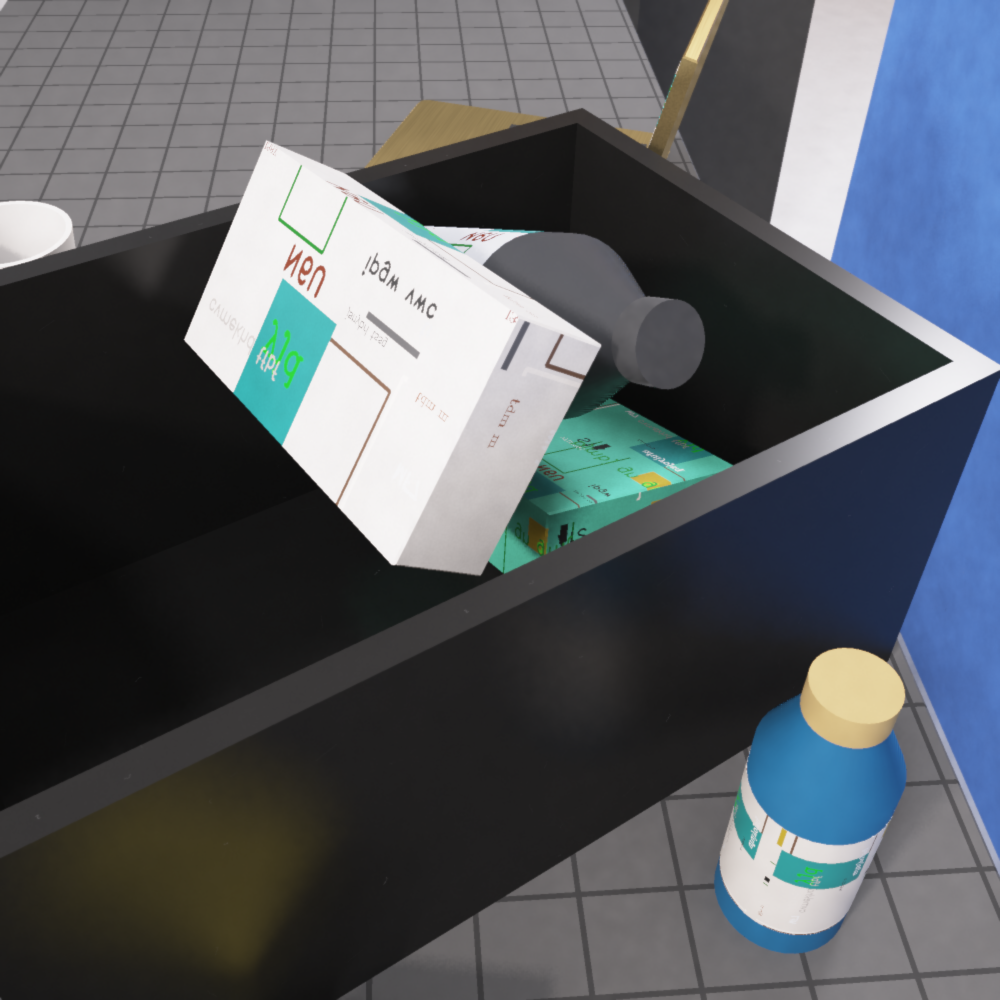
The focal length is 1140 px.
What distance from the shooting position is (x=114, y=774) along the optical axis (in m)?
0.29

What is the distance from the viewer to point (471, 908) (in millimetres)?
436

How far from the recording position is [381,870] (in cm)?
37.8

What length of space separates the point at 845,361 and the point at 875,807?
0.19 metres

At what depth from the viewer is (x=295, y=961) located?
15.02 inches

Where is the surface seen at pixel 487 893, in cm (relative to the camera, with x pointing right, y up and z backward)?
(-0.5, -15.0, -43.6)

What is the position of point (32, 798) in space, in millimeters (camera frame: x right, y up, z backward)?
(-115, -73, -282)

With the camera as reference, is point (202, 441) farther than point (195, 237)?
Yes

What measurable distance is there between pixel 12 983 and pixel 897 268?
4.071ft

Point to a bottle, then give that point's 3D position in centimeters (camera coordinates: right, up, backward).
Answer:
(813, 804), at (10.2, -9.9, -37.1)

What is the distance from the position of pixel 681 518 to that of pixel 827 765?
0.09 m

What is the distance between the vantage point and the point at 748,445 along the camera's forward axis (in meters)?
0.55

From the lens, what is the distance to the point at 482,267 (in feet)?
1.36

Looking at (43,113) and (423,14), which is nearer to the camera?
(43,113)

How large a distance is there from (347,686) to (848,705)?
0.16m

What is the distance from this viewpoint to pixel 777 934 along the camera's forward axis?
1.392 ft

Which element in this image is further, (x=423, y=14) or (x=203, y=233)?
(x=423, y=14)

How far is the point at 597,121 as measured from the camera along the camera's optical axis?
56.7cm
